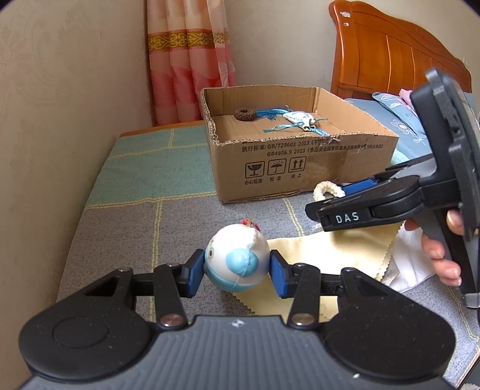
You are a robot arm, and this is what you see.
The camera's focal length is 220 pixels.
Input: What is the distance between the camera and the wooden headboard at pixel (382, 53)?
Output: Approximately 0.868 metres.
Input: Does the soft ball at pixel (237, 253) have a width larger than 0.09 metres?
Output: no
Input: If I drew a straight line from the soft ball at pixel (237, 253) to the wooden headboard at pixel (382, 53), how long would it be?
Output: I get 1.425 metres.
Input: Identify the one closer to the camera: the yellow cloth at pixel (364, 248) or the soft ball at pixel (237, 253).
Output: The closer one is the soft ball.
